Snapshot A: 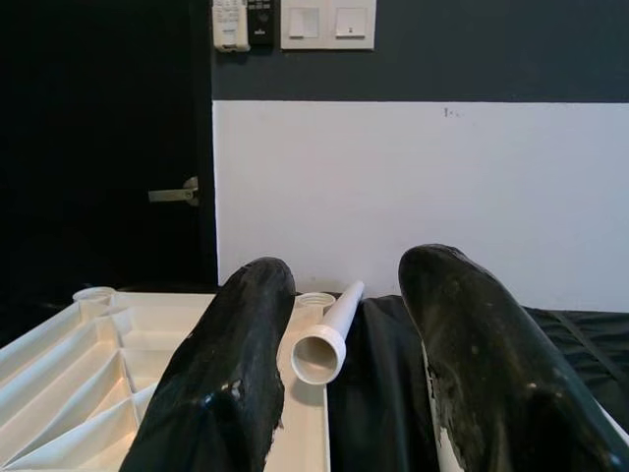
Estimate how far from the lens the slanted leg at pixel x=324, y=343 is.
Around 35.2 cm.

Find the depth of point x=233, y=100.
Around 64.3 cm.

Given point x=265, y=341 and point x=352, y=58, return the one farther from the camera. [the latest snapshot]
Point x=352, y=58.

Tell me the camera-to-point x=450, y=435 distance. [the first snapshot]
Around 7.3 cm.

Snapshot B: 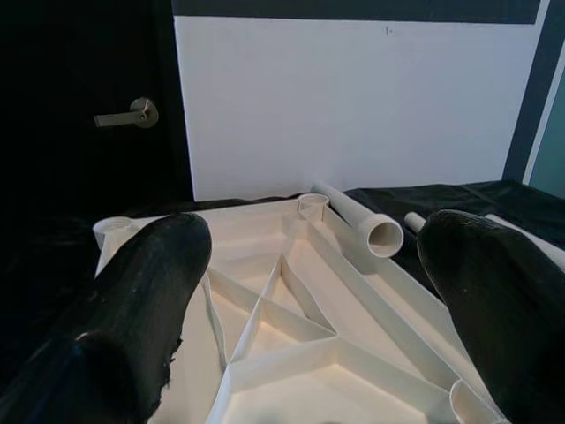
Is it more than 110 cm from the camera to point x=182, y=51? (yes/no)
No.

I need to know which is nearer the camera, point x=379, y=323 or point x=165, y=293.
Point x=165, y=293.

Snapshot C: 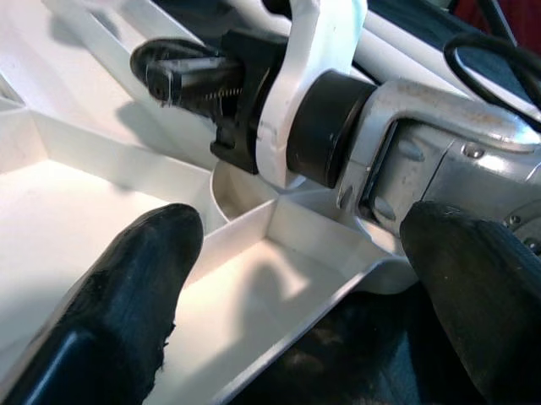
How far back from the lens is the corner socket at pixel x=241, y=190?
Around 20.3 cm.

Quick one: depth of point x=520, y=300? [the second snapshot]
Around 6.4 cm.

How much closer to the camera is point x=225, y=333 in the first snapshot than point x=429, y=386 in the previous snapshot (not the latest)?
18.7 cm.

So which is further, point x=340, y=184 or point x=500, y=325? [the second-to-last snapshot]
Point x=340, y=184.

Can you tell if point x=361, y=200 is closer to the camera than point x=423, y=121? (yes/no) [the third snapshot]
No.

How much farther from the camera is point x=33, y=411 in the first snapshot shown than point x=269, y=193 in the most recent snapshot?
12.4 cm.

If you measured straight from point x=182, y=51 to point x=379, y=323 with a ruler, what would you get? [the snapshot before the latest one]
Around 52.2 cm.

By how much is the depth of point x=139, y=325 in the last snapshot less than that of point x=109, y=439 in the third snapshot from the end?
21.1 cm.

